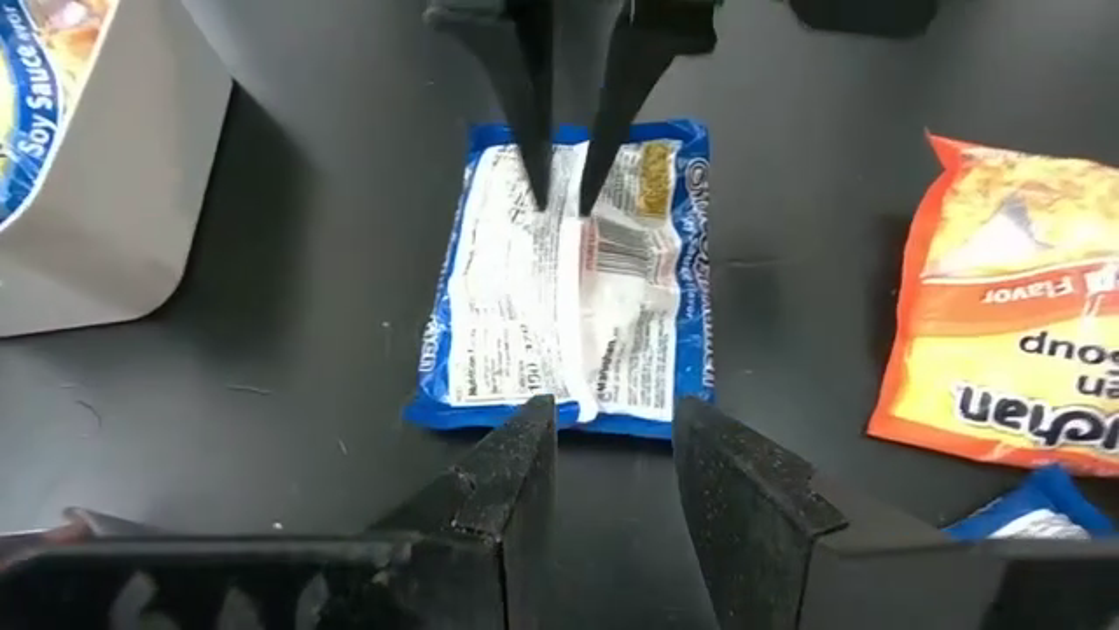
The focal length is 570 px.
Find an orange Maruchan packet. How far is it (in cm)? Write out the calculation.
Pixel: (1000, 384)
Endpoints: (991, 460), (1040, 156)
Span in the image = √((1040 − 991)² + (460 − 156)²) = 308 px
True span ≈ 10.8 cm
Depth = focal length × true span / span in the image = 570 × 10.8 / 308 = 20.0 cm
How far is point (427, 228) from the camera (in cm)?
28.0
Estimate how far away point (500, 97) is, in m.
0.179
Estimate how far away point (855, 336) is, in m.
0.225
